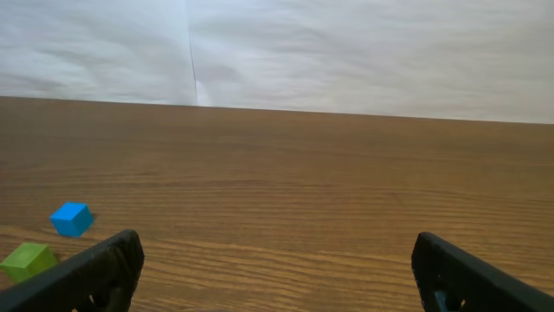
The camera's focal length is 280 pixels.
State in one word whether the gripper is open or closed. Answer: Open
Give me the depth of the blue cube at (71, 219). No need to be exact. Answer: The camera is 308 mm from the blue cube at (71, 219).
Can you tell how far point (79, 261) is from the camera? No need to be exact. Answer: About 74 mm from the camera.
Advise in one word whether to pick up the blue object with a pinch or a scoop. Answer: Pinch
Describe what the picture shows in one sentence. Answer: Two dark gripper fingers reach over a brown wood-grain surface with a blue cube and a green block on the left, in front of a white backdrop.
